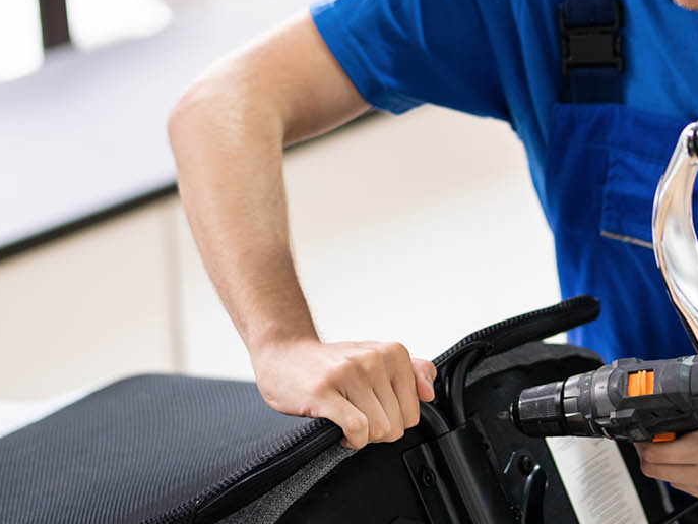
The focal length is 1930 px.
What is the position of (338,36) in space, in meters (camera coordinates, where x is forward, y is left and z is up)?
(1.59, 0.01, 0.19)

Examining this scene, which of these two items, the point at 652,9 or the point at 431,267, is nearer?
the point at 652,9

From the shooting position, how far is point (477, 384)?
1.23m

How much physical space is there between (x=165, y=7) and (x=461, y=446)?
278 cm

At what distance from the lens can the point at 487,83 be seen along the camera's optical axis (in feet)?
5.29

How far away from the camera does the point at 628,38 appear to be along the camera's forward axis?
149cm

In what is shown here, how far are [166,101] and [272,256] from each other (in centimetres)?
164

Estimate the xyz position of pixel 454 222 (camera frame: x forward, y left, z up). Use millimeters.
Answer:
(3236, -178, 67)

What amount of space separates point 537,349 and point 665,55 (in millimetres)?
308

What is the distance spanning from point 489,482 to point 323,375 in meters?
0.12

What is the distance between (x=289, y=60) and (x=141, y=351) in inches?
50.8

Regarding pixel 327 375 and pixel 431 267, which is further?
pixel 431 267

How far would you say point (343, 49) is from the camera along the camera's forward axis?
158 centimetres

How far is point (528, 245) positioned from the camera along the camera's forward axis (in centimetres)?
336

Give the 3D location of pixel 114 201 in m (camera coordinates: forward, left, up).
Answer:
(2.69, 0.32, 0.08)

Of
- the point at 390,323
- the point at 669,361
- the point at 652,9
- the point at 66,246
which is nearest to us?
the point at 669,361

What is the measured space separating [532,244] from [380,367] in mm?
2213

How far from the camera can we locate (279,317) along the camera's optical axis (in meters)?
1.41

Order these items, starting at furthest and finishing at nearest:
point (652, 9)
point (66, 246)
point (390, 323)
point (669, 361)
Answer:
point (390, 323), point (66, 246), point (652, 9), point (669, 361)

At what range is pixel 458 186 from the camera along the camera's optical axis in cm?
325

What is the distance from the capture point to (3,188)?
2.79m

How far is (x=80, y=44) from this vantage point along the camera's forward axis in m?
3.51

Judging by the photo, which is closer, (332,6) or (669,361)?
(669,361)
